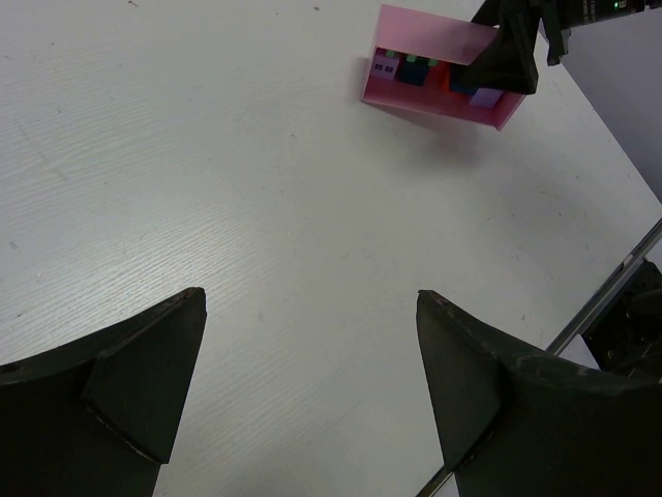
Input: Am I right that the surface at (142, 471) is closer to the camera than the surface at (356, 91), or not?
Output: Yes
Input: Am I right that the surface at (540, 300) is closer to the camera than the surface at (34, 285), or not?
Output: No
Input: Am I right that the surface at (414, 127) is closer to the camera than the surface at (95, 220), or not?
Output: No
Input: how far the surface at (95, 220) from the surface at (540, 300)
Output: Around 47.1 cm
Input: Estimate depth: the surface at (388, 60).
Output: Around 43.0 cm
